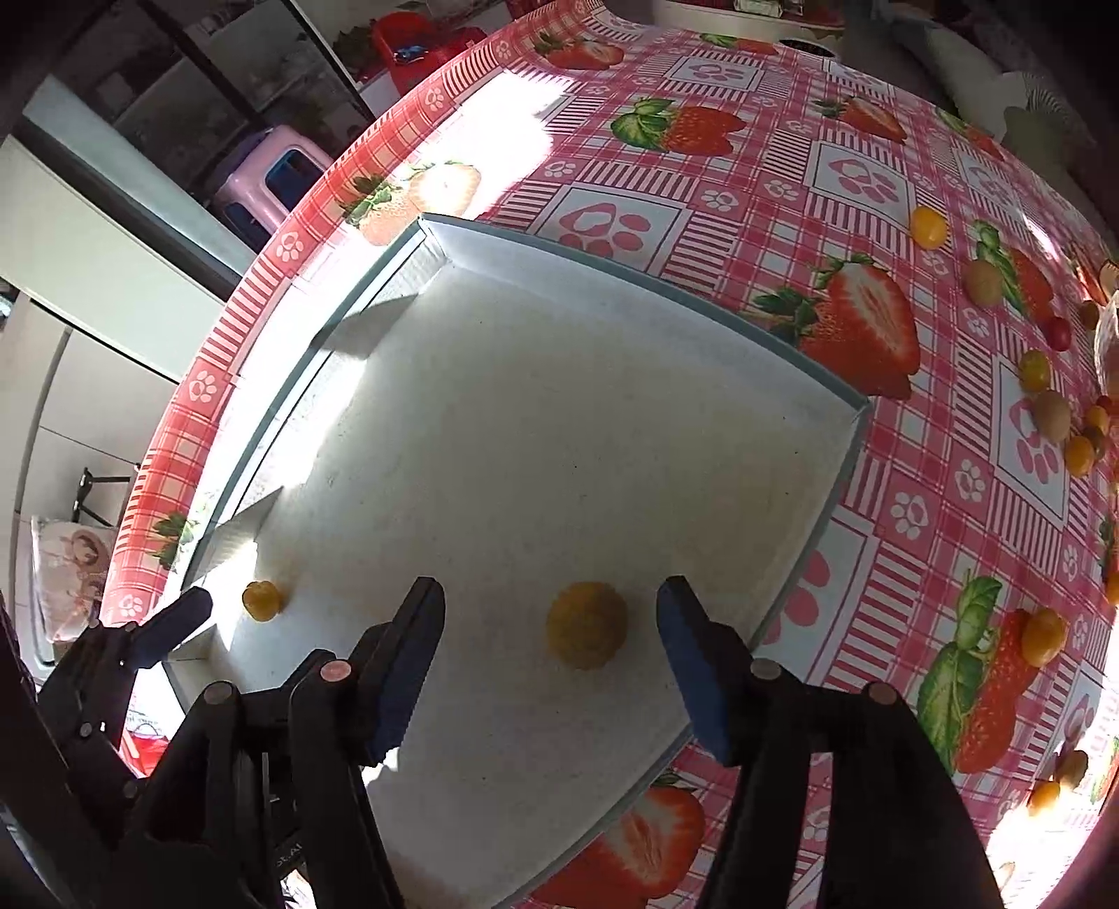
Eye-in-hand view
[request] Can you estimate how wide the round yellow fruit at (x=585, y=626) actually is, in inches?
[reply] Roughly 1.0in.
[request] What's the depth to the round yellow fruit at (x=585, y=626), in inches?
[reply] Roughly 4.7in.
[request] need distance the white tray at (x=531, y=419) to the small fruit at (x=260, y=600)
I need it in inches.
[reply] Roughly 6.0in.
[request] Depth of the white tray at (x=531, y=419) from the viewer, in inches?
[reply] Roughly 6.5in.
